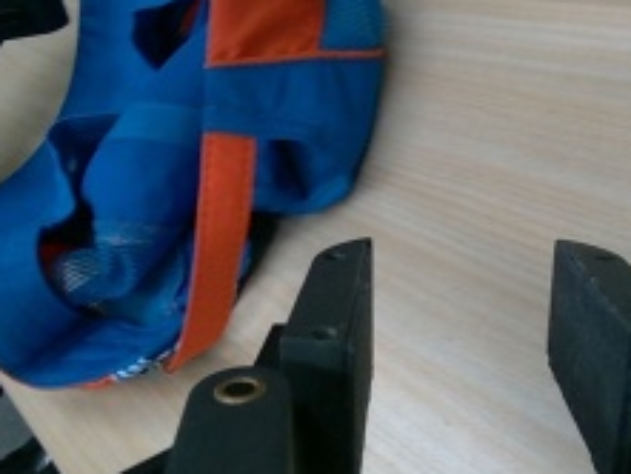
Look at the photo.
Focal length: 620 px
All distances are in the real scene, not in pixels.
I'd like to know the distance between the spot at (418, 121) and the spot at (601, 169).

2.5 inches

I'd like to know the distance between the spot at (523, 124) and the spot at (138, 415).

6.6 inches

I'd like to know the distance between the spot at (21, 204) and the spot at (469, 9).

8.3 inches

